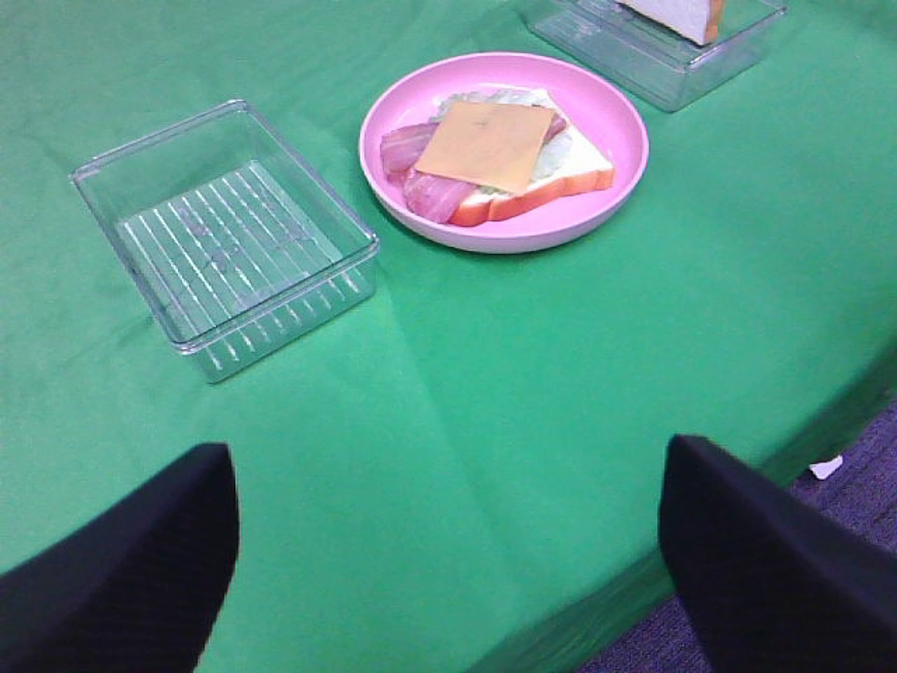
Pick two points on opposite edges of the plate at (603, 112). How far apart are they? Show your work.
True size: about 20.8 cm
Opposite edges: (359, 152), (648, 152)
Size in pixels = 648 - 359 = 289 px
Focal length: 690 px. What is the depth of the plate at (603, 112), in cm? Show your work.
Depth = focal length * true size / size in pixels = 690 * 20.8 / 289 = 49.7 cm
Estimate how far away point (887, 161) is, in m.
0.528
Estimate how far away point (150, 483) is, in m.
0.100
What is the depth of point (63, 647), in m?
0.068
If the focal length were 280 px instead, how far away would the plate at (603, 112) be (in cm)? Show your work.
Depth = focal length * true size / size in pixels = 280 * 20.8 / 289 = 20.2 cm
